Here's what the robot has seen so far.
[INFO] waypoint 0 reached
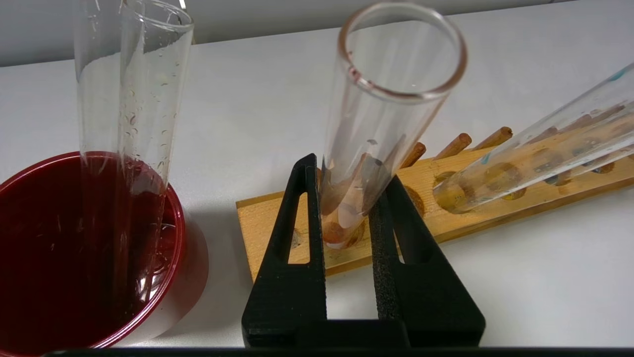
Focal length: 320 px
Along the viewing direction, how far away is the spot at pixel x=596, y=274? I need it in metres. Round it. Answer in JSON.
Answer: {"result_m": 0.24}
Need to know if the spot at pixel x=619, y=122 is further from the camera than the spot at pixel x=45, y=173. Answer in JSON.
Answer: {"result": false}
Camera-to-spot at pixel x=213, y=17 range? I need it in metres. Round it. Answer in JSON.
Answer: {"result_m": 0.27}
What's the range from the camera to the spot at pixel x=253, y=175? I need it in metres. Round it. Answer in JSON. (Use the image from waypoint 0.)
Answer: {"result_m": 0.24}
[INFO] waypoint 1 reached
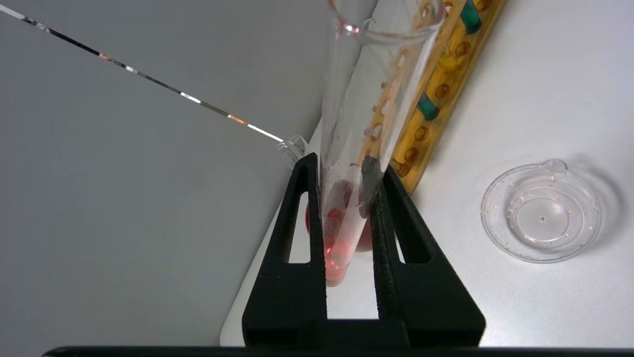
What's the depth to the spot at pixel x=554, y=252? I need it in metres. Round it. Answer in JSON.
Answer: {"result_m": 0.30}
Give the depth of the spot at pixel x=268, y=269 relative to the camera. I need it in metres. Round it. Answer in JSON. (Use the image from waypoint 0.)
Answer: {"result_m": 0.08}
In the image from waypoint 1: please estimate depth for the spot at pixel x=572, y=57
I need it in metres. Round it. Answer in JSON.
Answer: {"result_m": 0.33}
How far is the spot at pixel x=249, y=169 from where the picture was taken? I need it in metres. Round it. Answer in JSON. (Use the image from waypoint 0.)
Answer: {"result_m": 0.24}
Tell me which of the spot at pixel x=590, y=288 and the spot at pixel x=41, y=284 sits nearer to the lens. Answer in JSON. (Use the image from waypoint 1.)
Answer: {"result": "spot at pixel x=590, y=288"}
